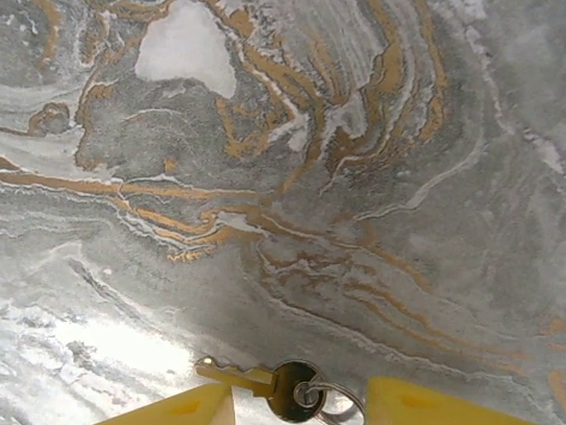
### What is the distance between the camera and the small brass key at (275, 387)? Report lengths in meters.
0.105 m

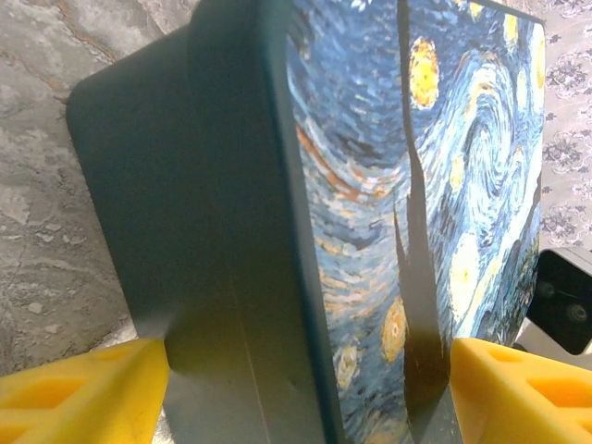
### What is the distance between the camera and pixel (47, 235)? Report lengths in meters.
0.088 m

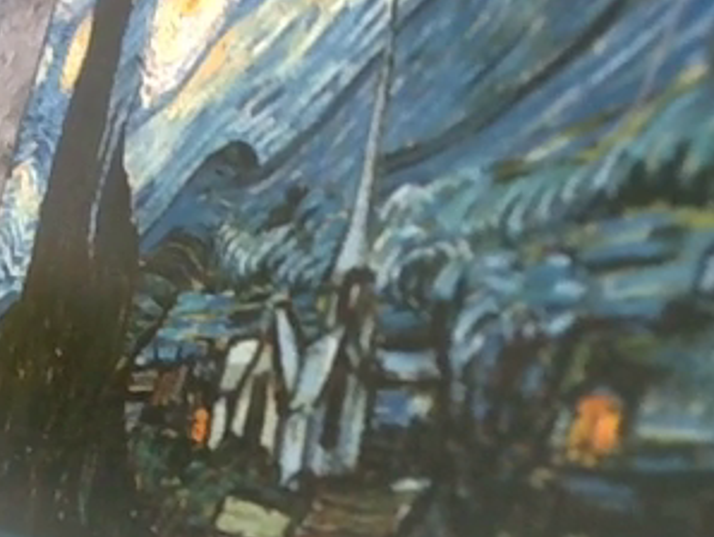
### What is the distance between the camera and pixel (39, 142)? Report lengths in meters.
0.132 m

